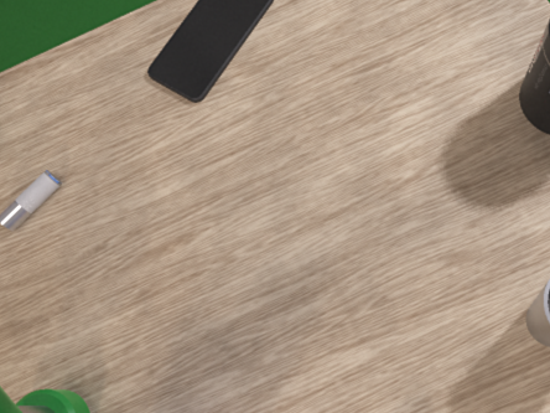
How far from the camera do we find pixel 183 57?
0.65 m

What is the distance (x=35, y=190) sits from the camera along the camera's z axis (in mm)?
619

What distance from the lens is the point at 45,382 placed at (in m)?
0.57

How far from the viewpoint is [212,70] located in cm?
64.0

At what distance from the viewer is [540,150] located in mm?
553

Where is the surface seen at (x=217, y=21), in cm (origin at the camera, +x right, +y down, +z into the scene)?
(-6.2, -20.3, 65.8)

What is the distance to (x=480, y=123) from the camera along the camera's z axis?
573 mm

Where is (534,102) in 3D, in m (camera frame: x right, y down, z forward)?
(0.241, -0.097, 0.529)

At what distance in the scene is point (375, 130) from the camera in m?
0.59

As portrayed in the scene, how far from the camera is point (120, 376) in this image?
56.2cm

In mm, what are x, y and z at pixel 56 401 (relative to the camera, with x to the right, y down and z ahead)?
(-196, 175, 530)

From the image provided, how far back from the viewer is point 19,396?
575 mm
